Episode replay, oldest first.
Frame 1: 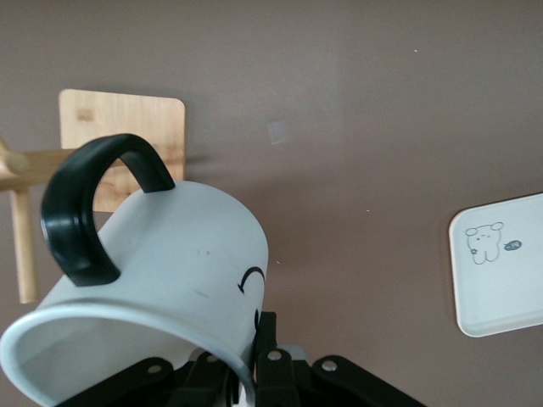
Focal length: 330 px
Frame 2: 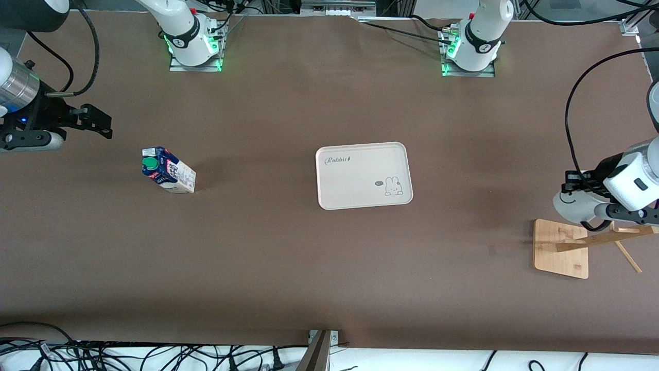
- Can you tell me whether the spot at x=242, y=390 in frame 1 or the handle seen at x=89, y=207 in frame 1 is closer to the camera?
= handle seen at x=89, y=207 in frame 1
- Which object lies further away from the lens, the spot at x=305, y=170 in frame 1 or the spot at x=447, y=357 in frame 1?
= spot at x=447, y=357 in frame 1
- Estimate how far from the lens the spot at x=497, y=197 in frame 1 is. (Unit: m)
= 0.490
